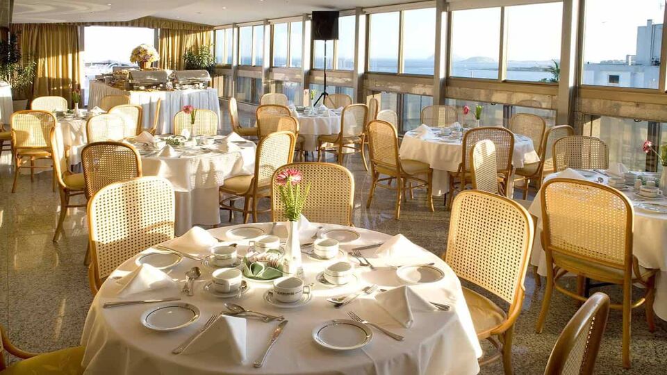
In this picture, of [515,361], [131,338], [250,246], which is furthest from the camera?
[515,361]

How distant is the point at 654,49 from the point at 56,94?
51.4 ft

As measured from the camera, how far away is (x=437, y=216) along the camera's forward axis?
594cm

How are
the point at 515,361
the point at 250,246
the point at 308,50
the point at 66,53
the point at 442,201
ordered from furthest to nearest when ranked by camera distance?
the point at 66,53, the point at 308,50, the point at 442,201, the point at 515,361, the point at 250,246

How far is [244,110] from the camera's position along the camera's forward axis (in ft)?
56.5

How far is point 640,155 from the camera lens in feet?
21.1

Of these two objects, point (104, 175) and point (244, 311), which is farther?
point (104, 175)

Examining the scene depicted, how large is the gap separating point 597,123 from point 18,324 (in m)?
6.28

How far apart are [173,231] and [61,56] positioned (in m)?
16.0

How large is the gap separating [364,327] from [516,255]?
107 cm

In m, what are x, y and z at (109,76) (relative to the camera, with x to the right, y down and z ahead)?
(-4.25, -2.10, 11.16)

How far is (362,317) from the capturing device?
185cm

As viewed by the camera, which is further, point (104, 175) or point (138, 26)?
point (138, 26)

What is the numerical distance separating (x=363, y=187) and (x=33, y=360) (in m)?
5.43

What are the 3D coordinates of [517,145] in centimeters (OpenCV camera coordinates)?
(181, -41, 579)

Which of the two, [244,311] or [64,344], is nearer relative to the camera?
[244,311]

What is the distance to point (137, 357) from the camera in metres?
1.63

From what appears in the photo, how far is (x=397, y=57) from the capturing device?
1094 centimetres

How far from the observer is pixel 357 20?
11625 millimetres

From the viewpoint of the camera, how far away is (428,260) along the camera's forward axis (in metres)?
2.37

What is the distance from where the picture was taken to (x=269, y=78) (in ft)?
51.9

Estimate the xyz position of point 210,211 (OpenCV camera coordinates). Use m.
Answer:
(-1.00, 0.20, 4.81)

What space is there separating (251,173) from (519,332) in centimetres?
271
